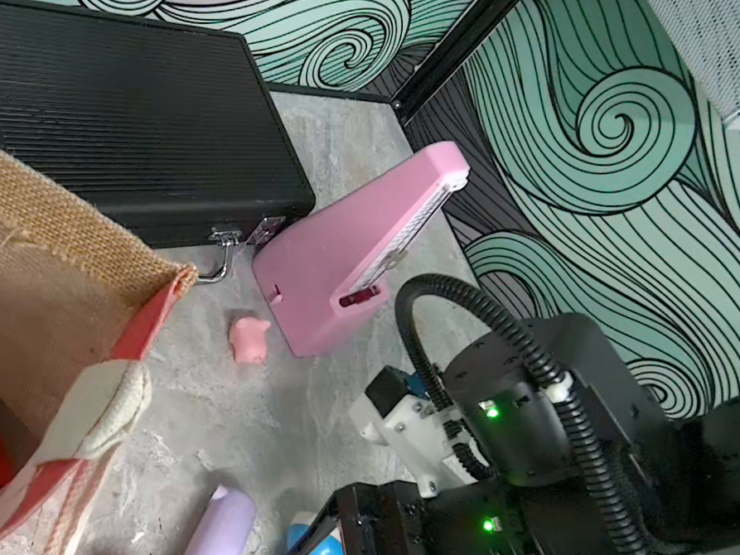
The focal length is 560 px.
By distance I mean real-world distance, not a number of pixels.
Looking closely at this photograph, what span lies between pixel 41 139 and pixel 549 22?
2.067 feet

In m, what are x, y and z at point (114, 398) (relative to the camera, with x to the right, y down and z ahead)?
(-0.081, 0.036, 0.163)

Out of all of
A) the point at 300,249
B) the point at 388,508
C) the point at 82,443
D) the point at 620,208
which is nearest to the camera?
the point at 82,443

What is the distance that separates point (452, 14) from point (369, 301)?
0.463m

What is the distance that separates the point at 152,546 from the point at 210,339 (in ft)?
0.577

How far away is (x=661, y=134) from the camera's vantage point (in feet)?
2.405

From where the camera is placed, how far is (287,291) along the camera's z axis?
52.7 cm

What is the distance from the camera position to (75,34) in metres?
0.464

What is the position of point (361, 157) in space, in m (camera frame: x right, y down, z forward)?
(-0.019, -0.140, 0.764)

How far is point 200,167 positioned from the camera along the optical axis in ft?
1.586

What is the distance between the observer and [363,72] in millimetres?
839

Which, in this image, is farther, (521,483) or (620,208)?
(620,208)

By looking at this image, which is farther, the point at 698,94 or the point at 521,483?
the point at 698,94

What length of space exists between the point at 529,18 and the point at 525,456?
0.659 m

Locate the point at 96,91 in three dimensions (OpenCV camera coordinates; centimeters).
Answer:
(-22.9, -14.8, 45.0)

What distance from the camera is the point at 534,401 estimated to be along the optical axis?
0.885 feet

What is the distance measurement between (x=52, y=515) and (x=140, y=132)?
1.245ft

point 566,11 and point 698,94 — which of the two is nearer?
point 698,94

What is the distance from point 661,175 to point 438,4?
325mm

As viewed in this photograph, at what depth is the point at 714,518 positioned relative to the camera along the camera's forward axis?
0.260 metres

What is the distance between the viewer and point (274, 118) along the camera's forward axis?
22.76 inches

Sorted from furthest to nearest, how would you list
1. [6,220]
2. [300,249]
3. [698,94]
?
1. [698,94]
2. [300,249]
3. [6,220]

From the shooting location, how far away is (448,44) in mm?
860
